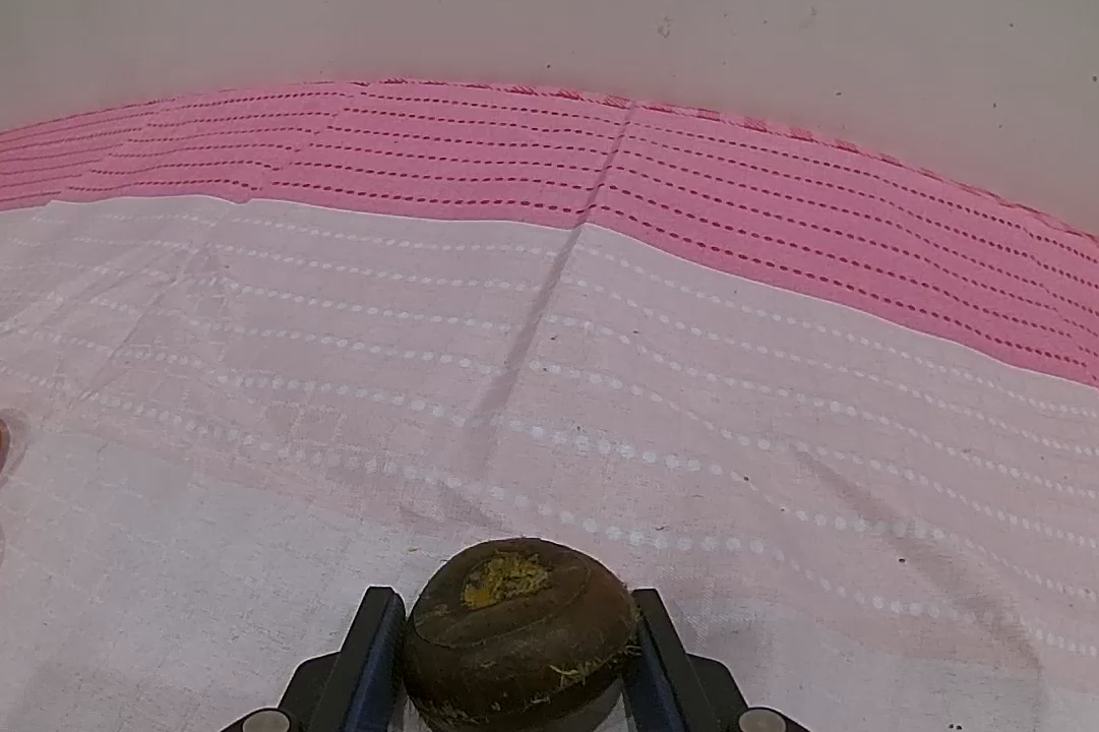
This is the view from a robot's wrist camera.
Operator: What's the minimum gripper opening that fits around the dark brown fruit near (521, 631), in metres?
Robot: 0.041 m.
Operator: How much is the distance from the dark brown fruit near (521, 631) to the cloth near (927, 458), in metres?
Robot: 0.131 m.
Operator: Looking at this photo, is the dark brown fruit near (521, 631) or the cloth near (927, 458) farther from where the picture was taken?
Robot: The cloth.
